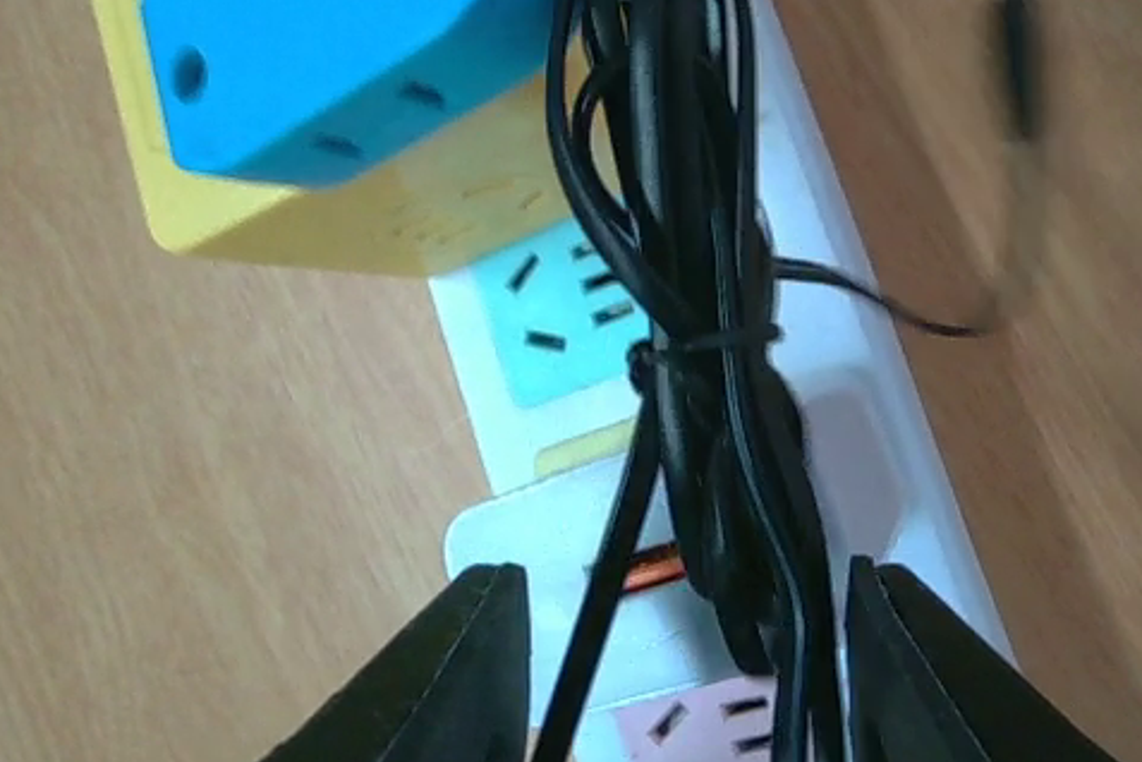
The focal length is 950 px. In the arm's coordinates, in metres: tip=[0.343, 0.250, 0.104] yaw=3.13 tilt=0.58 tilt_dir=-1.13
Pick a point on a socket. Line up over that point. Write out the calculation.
Socket: pixel (561, 319)
Where the gripper would land: (693, 605)
Error right in the picture ≈ -0.043 m
Error up in the picture ≈ 0.031 m
Picture right, in the arm's axes = (cos(yaw), sin(yaw)) = (cos(3.13), sin(3.13)) = (-1.000, 0.012)
Picture up, in the arm's axes = (-sin(yaw), cos(yaw)) = (-0.012, -1.000)
Move = error right × picture right + error up × picture up = -0.043 × (-1.000, 0.012) + 0.031 × (-0.012, -1.000) = (0.043, -0.032) m
Goal = tip + move = (0.343, 0.250) + (0.043, -0.032) = (0.386, 0.218) m
Distance to move = √(0.043² + (-0.032)²) = 0.054 m
Lined up before moving (within 0.02 m)? 0.054 ≥ 0.02, so no
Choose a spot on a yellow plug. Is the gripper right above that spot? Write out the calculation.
Yellow plug: pixel (477, 188)
Where the gripper would land: (693, 605)
Error right in the picture ≈ -0.040 m
Error up in the picture ≈ 0.050 m
Picture right, in the arm's axes = (cos(yaw), sin(yaw)) = (cos(3.13), sin(3.13)) = (-1.000, 0.012)
Picture up, in the arm's axes = (-sin(yaw), cos(yaw)) = (-0.012, -1.000)
Move = error right × picture right + error up × picture up = -0.040 × (-1.000, 0.012) + 0.050 × (-0.012, -1.000) = (0.039, -0.050) m
Goal = tip + move = (0.343, 0.250) + (0.039, -0.050) = (0.382, 0.200) m
Distance to move = √(0.039² + (-0.050)²) = 0.063 m
Lined up (within 0.02 m)? 0.063 ≥ 0.02, so no
